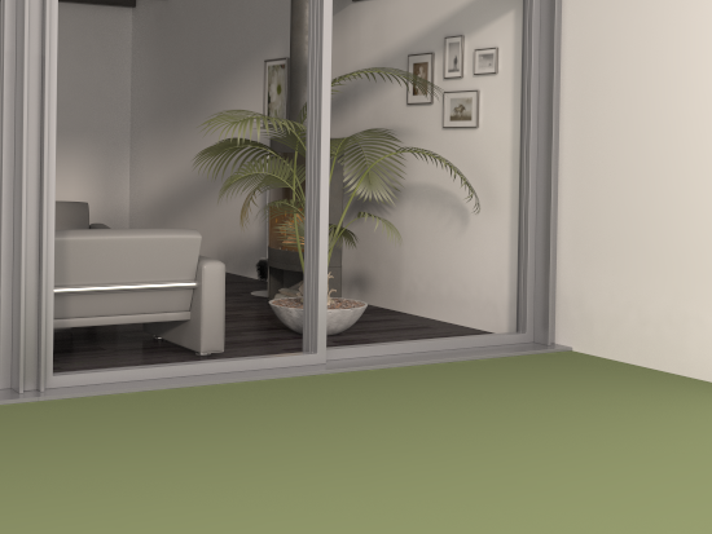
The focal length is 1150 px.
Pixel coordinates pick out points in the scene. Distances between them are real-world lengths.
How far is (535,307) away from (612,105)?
4.27ft

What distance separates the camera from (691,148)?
609 centimetres

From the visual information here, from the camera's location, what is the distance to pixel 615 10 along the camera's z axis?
6476 millimetres

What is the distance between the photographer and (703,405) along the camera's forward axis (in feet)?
18.1

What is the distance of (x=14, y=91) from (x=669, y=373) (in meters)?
3.69

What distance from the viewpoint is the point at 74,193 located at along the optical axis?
12.2 metres

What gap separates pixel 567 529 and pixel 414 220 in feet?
15.2

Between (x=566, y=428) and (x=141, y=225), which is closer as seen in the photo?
(x=566, y=428)

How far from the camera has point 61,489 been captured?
3868mm

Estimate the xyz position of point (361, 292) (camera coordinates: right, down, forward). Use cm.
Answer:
(4, 19, 875)

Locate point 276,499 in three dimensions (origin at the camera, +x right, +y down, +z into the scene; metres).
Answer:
(-0.27, 0.76, 3.85)

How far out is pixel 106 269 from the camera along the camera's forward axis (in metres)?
5.97

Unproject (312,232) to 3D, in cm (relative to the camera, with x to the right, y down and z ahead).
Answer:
(-23, -19, 611)

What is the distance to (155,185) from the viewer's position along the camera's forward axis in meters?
11.9

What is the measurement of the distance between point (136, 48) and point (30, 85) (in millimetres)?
7390

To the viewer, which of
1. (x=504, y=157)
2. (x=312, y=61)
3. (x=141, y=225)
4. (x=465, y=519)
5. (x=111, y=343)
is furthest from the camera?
(x=141, y=225)

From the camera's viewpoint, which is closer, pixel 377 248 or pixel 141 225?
pixel 377 248

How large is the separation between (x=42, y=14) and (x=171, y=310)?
188cm

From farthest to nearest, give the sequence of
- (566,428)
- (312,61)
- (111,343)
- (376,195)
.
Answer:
(376,195) > (111,343) > (312,61) > (566,428)

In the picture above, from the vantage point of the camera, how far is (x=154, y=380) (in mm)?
5576

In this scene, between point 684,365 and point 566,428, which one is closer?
point 566,428

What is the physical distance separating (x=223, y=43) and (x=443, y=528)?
7.62 meters

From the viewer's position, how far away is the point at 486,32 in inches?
292
